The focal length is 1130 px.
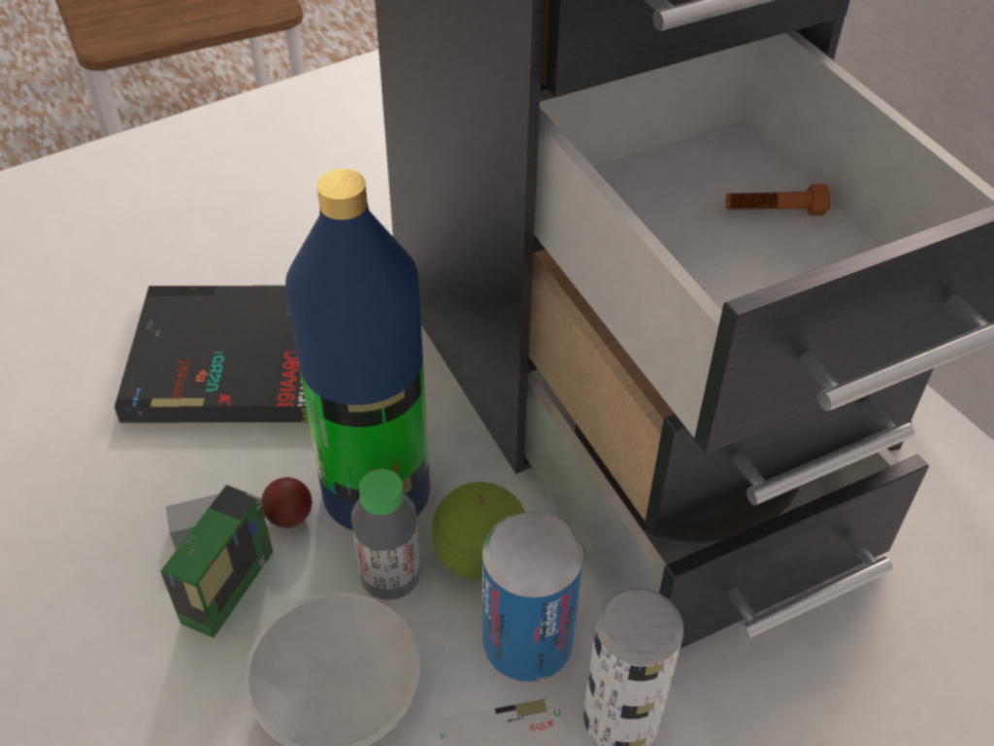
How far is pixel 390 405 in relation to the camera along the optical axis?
787mm

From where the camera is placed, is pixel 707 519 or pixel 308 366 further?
pixel 707 519

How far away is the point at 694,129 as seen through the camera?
830 mm

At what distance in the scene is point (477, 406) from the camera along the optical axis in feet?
3.182

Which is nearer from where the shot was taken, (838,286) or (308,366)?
(838,286)

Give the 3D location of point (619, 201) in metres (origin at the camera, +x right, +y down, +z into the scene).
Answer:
(0.070, -0.098, 0.644)

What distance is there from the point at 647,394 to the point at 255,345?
0.373 meters

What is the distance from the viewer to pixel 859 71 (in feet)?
3.842

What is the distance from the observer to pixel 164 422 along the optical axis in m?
0.965

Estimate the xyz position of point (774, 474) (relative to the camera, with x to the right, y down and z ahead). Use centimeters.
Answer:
(18.5, 6.8, 75.6)

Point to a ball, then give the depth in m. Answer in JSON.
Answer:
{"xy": [286, 502], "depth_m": 0.867}

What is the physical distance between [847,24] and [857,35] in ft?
0.053

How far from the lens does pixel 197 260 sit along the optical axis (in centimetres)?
110.6

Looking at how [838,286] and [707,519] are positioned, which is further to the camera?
[707,519]

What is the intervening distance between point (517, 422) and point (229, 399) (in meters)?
0.254

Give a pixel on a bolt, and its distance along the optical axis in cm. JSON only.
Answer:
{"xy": [783, 200], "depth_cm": 76.3}

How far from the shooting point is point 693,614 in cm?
78.3

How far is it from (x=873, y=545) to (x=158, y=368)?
0.606 metres

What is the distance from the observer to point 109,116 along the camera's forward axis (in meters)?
2.190
